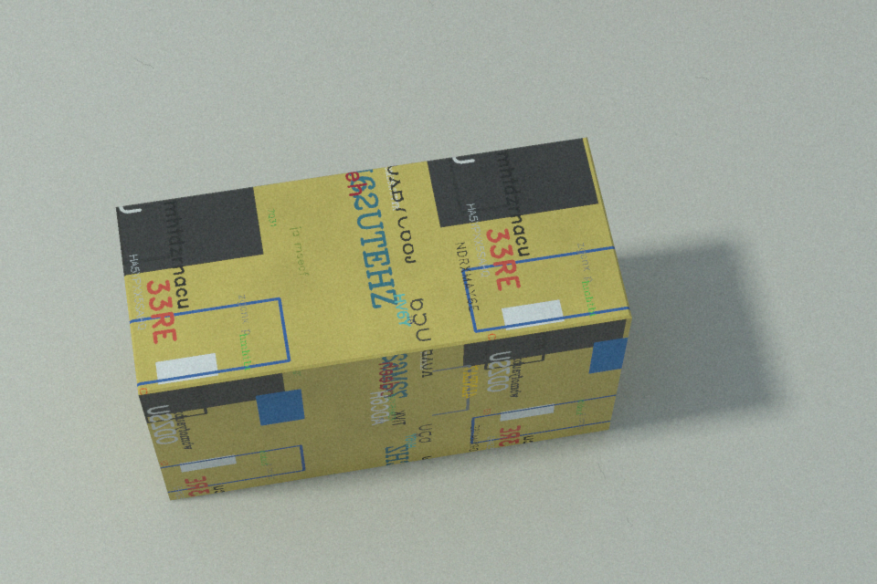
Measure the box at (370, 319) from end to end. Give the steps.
Actual span ≈ 15.6 cm
Edge pixels: (134, 355), (622, 281)
Span in the image = √((622 − 134)² + (355 − 281)²) = 494 px
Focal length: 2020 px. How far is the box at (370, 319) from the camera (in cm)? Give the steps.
Depth = focal length × actual span / span in the image = 2020 × 15.6 / 494 = 63.8 cm
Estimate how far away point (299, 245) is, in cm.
64.7
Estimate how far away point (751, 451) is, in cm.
71.3
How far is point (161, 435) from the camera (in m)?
0.653
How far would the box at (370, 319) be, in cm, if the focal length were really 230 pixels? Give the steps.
Depth = focal length × actual span / span in the image = 230 × 15.6 / 494 = 7.3 cm
